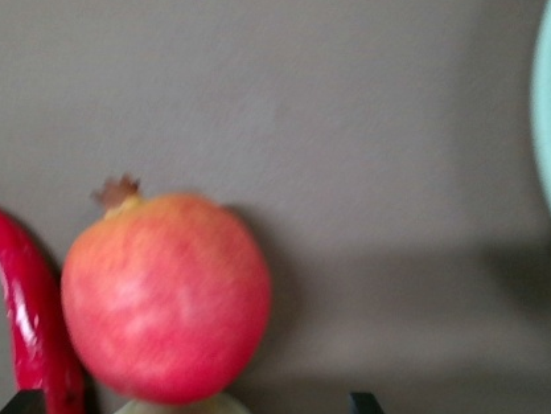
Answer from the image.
Query: Which one, the pomegranate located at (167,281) or the chili pepper located at (45,360), is not the rightmost of the two?
Options: the chili pepper | the pomegranate
Result: the chili pepper
Query: If the image is rotated 180 degrees, which side of the pomegranate does the chili pepper located at (45,360) end up on: right or left?
Options: left | right
Result: right
